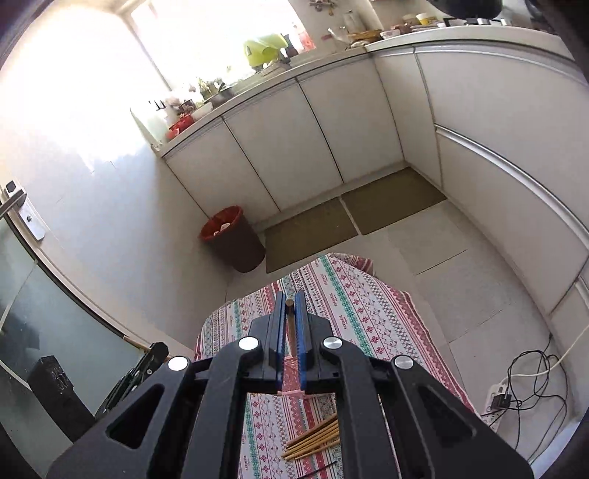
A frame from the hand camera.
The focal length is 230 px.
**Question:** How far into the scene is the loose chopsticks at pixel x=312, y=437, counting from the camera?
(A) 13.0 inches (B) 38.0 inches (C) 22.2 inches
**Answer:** (A)

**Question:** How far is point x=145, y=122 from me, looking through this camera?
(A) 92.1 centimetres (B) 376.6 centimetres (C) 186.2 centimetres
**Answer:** (A)

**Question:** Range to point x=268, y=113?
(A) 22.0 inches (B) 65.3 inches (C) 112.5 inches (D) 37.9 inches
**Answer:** (D)

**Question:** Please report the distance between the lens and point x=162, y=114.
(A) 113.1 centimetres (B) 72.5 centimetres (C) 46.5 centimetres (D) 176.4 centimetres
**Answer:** (A)

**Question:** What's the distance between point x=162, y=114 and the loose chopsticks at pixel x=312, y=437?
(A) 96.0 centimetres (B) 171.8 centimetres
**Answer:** (B)

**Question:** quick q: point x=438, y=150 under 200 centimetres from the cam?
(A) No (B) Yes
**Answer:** (B)

